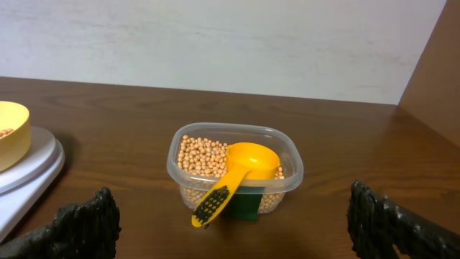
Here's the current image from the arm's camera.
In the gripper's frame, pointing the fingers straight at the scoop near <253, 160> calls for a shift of 31 millimeters to the right and 89 millimeters down.
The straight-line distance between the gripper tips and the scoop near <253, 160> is 203 millimeters.
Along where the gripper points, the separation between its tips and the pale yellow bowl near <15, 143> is 155 millimeters.
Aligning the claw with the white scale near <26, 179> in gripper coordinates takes 235 millimeters to the left and 94 millimeters down.
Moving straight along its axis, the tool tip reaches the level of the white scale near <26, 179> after 146 millimeters.
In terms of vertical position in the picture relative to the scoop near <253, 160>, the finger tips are further down.
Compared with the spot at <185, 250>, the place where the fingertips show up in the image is higher.
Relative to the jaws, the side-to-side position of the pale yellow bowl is 239 millimeters to the left.
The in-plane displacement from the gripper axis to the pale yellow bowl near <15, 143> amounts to 239 millimeters to the left and 52 millimeters down.
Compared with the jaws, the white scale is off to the left.
